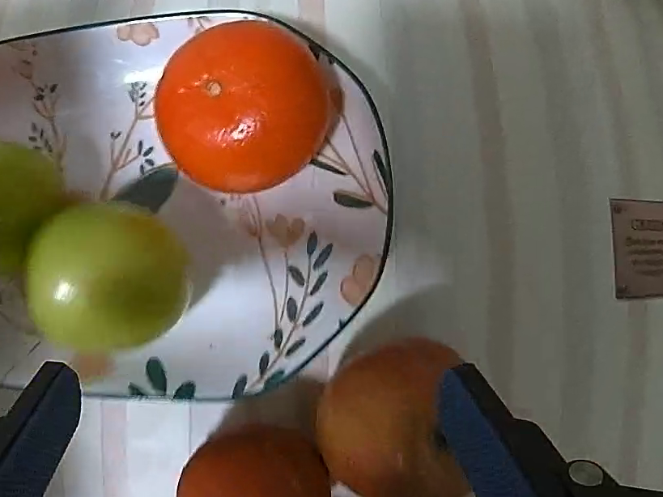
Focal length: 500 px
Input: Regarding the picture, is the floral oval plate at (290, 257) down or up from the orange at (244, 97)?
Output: down
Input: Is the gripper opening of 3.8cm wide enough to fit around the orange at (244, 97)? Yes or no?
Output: No.
